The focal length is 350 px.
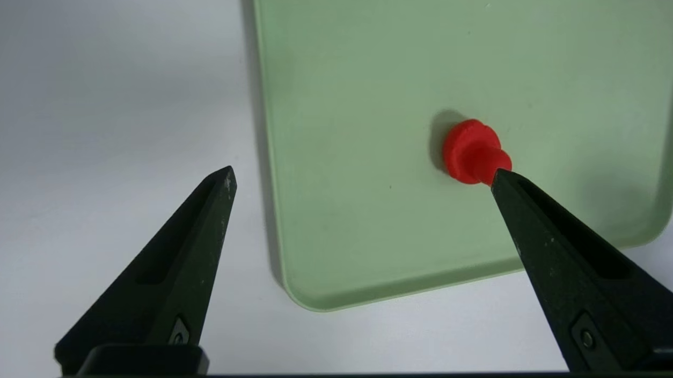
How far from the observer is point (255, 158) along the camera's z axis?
234 millimetres

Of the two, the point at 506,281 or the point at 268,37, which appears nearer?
the point at 268,37

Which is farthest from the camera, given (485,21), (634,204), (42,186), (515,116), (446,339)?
(634,204)

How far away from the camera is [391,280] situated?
0.908ft

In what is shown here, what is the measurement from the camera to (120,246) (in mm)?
222

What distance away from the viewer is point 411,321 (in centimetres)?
29.3

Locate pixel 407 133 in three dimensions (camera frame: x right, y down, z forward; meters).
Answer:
(0.053, -0.041, 0.257)

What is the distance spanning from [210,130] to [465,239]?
21.5 centimetres

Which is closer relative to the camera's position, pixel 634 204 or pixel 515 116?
pixel 515 116

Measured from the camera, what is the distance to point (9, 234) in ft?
0.67

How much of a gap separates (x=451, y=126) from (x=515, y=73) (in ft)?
0.23

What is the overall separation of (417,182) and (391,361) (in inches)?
6.16

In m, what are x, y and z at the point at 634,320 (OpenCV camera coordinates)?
(0.057, 0.025, 0.065)

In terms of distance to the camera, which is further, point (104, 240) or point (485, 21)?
point (485, 21)

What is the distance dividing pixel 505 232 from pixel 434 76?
14.9 centimetres

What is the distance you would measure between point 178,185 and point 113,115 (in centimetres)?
5.6

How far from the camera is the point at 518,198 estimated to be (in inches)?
4.11

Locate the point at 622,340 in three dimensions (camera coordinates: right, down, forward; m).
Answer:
(0.056, 0.030, 0.067)

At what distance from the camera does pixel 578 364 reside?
81mm

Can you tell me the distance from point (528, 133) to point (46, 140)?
341 mm

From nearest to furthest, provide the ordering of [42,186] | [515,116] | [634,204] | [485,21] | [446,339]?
[42,186], [485,21], [515,116], [446,339], [634,204]

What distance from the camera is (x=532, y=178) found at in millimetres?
295

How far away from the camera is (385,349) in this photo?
29.1 centimetres
